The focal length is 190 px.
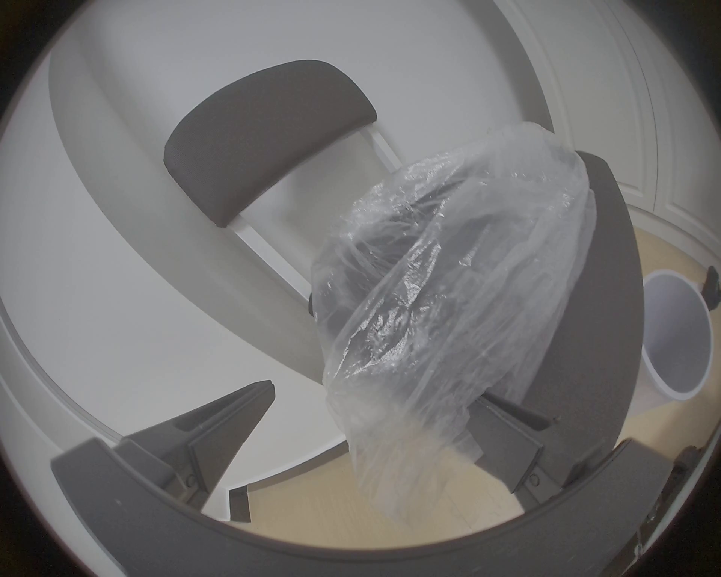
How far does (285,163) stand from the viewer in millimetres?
262

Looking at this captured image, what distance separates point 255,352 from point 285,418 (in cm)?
19.8

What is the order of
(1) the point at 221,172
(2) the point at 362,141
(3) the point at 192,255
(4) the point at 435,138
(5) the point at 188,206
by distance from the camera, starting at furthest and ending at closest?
(4) the point at 435,138
(2) the point at 362,141
(5) the point at 188,206
(3) the point at 192,255
(1) the point at 221,172

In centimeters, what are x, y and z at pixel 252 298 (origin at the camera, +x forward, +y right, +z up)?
(34.2, -20.6, -1.7)

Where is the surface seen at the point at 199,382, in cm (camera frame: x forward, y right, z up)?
(24.1, -26.4, -15.4)

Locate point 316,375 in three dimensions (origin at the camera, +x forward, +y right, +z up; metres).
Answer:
(0.340, -0.083, -0.160)

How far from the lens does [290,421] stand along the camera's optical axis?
0.351 metres

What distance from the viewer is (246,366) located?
260 millimetres

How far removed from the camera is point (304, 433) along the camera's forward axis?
0.389 m

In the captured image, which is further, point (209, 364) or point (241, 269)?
point (241, 269)

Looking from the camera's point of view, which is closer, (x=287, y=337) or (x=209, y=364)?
(x=209, y=364)

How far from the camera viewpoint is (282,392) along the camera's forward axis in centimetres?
30.8

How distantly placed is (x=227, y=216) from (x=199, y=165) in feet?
0.286

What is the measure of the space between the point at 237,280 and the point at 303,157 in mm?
252

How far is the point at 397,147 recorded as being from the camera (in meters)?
0.466

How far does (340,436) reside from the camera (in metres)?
0.444

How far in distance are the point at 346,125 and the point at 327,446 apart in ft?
2.501

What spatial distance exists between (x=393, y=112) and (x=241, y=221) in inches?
19.42

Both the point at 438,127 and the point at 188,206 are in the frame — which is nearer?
the point at 188,206

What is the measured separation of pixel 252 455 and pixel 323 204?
69.5 centimetres

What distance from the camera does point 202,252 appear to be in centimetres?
28.1

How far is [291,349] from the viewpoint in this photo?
33.3 centimetres

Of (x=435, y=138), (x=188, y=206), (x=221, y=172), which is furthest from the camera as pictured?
(x=435, y=138)
